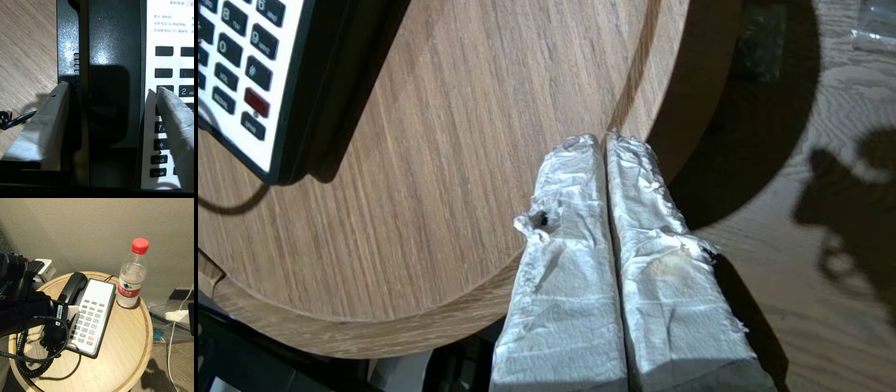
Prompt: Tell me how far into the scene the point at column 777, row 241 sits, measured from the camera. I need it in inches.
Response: 30.2 inches

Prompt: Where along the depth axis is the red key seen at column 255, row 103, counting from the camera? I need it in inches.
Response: 9.7 inches

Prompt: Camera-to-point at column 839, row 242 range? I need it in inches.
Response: 28.7 inches

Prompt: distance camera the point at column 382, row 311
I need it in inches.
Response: 11.3 inches

